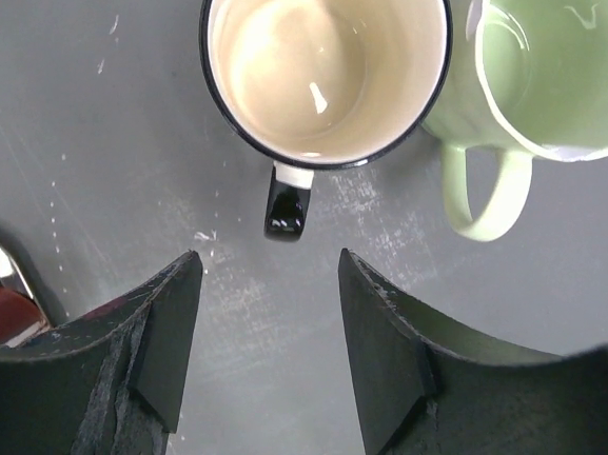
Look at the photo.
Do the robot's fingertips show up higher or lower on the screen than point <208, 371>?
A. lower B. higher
B. higher
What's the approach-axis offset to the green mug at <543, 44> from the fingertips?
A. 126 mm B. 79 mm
A. 126 mm
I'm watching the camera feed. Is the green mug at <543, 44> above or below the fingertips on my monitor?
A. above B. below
A. above
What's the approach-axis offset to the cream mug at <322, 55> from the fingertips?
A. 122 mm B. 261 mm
A. 122 mm
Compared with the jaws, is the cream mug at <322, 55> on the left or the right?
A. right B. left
A. right
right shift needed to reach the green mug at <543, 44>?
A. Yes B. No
A. Yes
